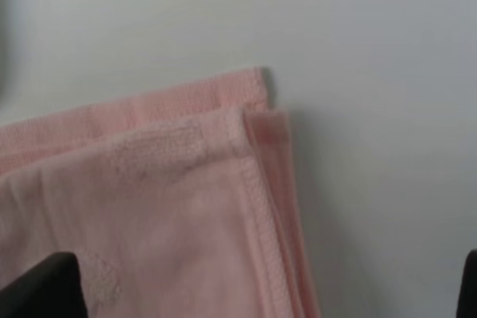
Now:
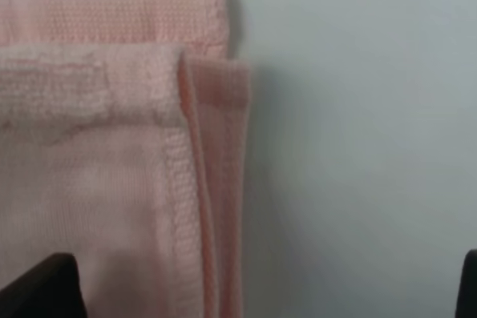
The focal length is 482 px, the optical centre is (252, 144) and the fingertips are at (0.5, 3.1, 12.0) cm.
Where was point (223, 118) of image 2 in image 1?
[274, 150]
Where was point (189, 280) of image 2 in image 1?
[273, 259]
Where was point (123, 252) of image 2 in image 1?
[226, 249]
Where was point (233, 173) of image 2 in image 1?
[288, 187]
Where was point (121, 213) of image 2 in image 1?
[221, 223]
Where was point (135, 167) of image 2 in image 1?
[226, 189]
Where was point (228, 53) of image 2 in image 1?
[269, 106]
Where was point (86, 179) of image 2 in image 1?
[196, 204]
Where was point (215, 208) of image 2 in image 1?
[280, 213]
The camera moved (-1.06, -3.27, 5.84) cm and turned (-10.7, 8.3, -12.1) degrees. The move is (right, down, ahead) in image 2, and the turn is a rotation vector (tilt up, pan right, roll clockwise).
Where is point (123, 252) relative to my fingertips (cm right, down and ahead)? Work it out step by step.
In image 1: (226, 249)
Lens distortion: small
With the camera's turn undone = (226, 249) rotated by (10.7, -8.3, 12.1) degrees = (144, 144)
Shift in y = 144 - 252 = -108 px
Pixels from centre = 144 - 144 = 0 px
Depth = (focal length × move down - pixels from centre × move ahead) / shift = (482 × (-3.27) - 0 × 5.84) / (-108) = (-1576.14 - 0) / (-108) = -1576.14 / (-108) = 14.6 cm
Right of the camera = (x - centre x) × depth / focal length = (123 - 252) × 14.6 / 482 = -3.9 cm
Down from the camera = (y - centre y) × depth / focal length = (252 - 144) × 14.6 / 482 = 3.3 cm
From the fingertips = (right, down, depth) - fingertips = (-3.9, 3.3, 14.6) - (0.5, 3.1, 12.0) = (-4.4, 0.2, 2.6) cm
Between the fingers? no
